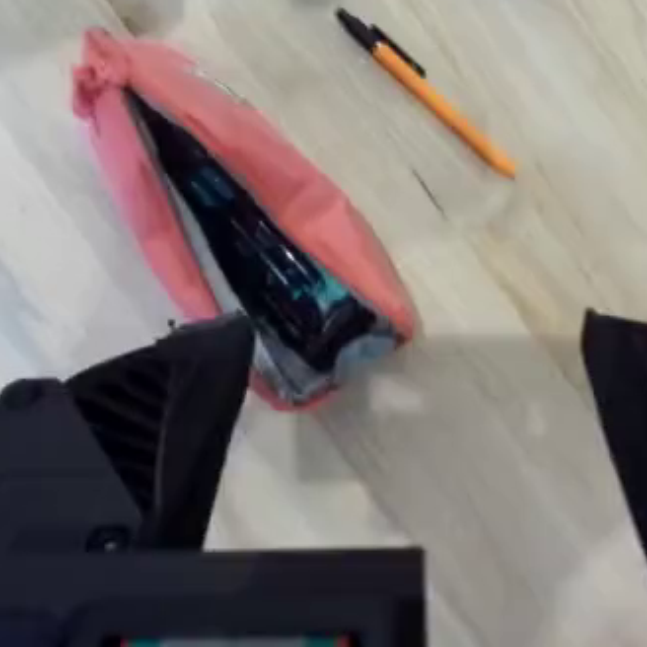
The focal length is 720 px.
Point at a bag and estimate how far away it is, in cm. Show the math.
Pixel: (277, 184)
Opposite edges: (82, 64), (365, 361)
Apparent span = √((365 - 82)² + (361 - 64)²) = 410 px
Actual span ≈ 20.4 cm
Depth = focal length × actual span / apparent span = 720 × 20.4 / 410 = 35.8 cm
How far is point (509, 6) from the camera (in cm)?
44.7
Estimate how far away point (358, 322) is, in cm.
40.3
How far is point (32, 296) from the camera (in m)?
0.424
